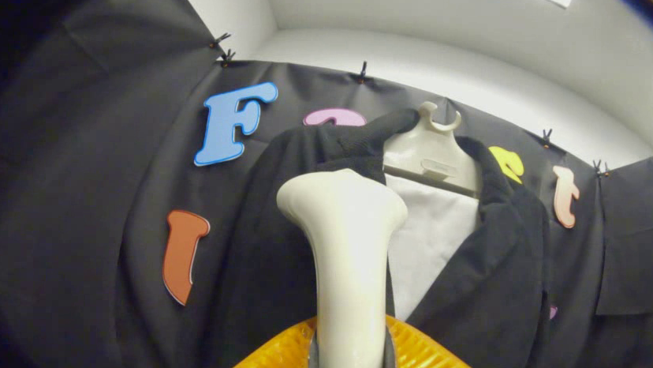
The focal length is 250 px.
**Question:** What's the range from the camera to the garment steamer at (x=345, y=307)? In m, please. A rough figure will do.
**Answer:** 0.10 meters.

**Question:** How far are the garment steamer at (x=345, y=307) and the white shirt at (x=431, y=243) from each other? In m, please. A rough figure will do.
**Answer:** 0.16 meters.

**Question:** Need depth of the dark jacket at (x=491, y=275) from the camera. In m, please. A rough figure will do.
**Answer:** 0.19 meters.

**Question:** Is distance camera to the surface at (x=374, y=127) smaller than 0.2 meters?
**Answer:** No.

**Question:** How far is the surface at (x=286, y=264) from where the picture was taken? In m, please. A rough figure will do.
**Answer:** 0.20 meters.

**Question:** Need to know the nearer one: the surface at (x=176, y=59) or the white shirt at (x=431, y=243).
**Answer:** The white shirt at (x=431, y=243).

